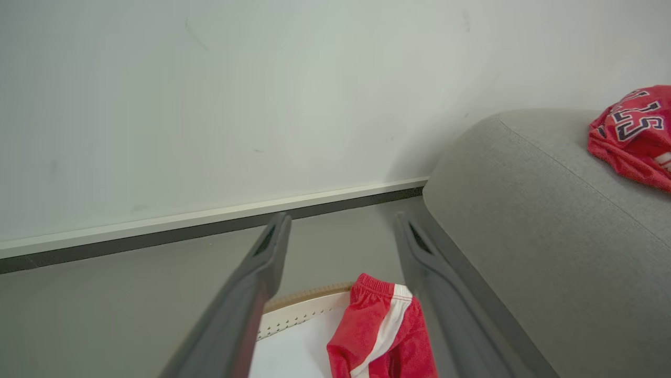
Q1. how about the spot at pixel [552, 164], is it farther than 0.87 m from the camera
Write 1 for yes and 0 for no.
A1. 0

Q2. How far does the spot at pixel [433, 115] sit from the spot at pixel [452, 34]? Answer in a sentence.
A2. The direct distance between the spot at pixel [452, 34] and the spot at pixel [433, 115] works out to 0.163 m.

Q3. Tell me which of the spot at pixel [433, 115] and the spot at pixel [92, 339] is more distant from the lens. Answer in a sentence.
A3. Given the spot at pixel [433, 115] and the spot at pixel [92, 339], the farther one from the lens is the spot at pixel [433, 115].

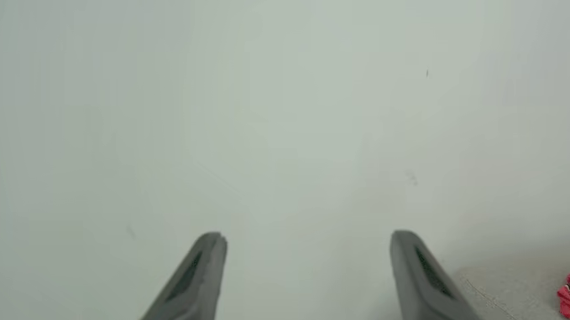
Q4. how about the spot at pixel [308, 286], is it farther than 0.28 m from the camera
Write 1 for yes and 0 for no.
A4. 1

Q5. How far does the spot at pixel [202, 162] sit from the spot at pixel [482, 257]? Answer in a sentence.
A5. The direct distance between the spot at pixel [482, 257] and the spot at pixel [202, 162] works out to 0.628 m.

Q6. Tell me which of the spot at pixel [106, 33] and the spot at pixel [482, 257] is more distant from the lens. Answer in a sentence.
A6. Given the spot at pixel [106, 33] and the spot at pixel [482, 257], the farther one from the lens is the spot at pixel [482, 257].

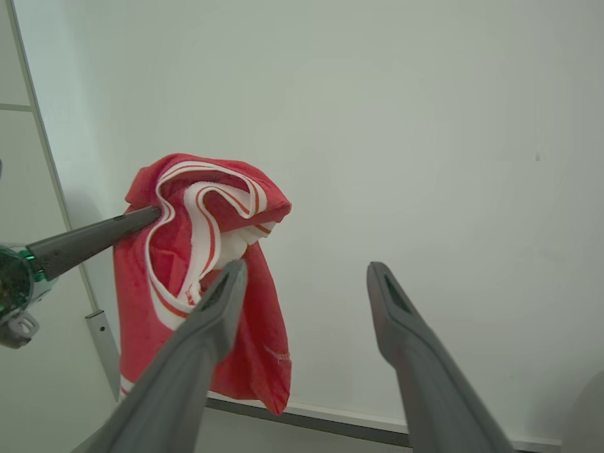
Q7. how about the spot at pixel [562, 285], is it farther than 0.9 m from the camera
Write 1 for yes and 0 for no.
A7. 0

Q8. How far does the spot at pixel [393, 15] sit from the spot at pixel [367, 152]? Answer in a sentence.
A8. The direct distance between the spot at pixel [367, 152] and the spot at pixel [393, 15] works out to 0.216 m.

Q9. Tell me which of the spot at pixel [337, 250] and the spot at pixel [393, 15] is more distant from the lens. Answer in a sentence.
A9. Given the spot at pixel [337, 250] and the spot at pixel [393, 15], the farther one from the lens is the spot at pixel [337, 250].

